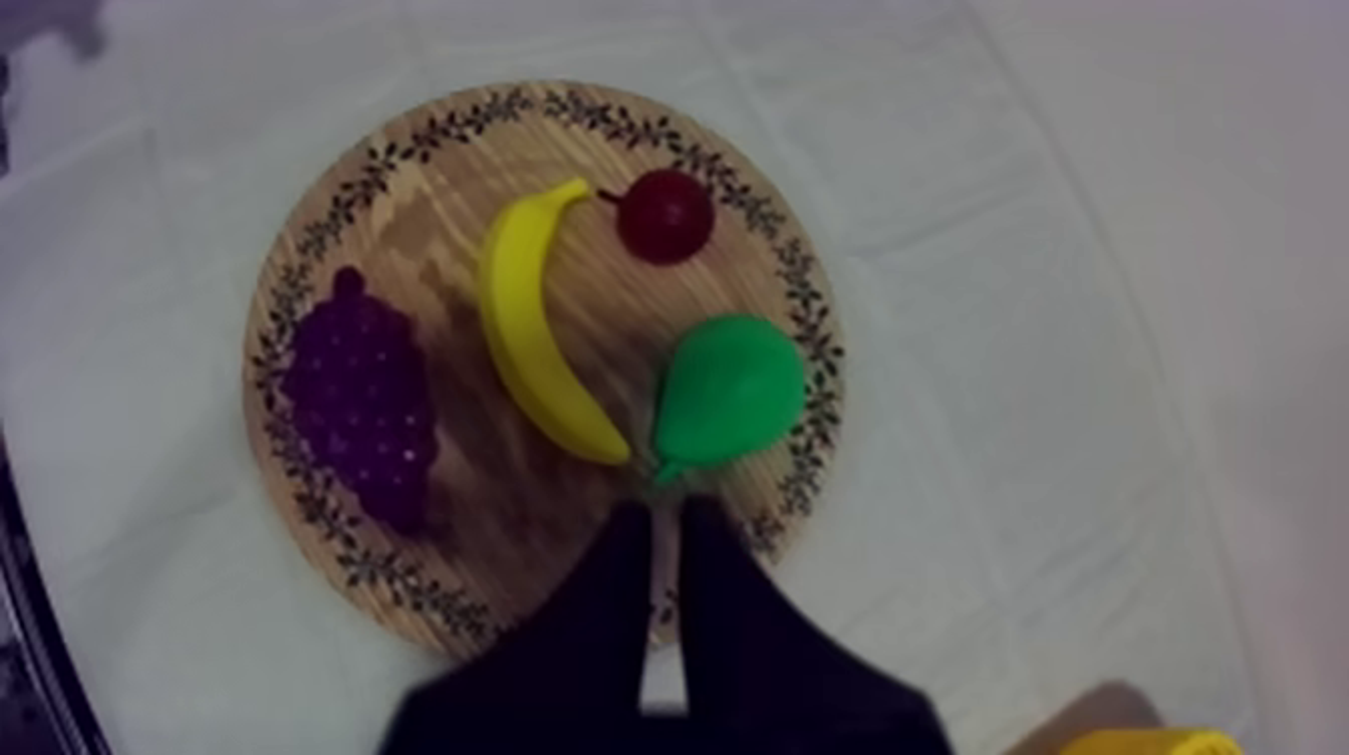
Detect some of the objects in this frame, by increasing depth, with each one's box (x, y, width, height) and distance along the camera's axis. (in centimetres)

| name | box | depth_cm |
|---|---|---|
| purple toy grapes | [281, 267, 157, 267] | 31.0 |
| green toy pear | [654, 315, 151, 169] | 34.4 |
| yellow toy banana | [480, 179, 150, 285] | 34.5 |
| red toy cherry | [600, 169, 115, 96] | 36.6 |
| round wooden plate | [245, 82, 598, 577] | 37.7 |

